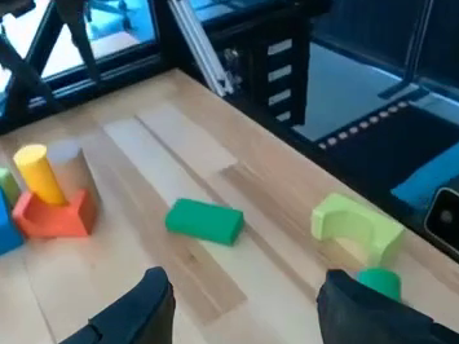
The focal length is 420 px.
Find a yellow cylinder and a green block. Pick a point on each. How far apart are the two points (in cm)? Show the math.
Yellow cylinder: at (30, 157), depth ≈ 35.3 cm
Green block: at (208, 221), depth ≈ 34.2 cm
Difference across the image ≈ 16.1 cm
Depth difference = 35.3 - 34.2 = 1.1 cm
Distance = √(difference across the image² + depth difference²) = √(16.1² + 1.1²) = 16.1 cm
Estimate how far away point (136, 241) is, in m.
0.355
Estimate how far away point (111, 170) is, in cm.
42.9
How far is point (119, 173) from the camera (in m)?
0.422
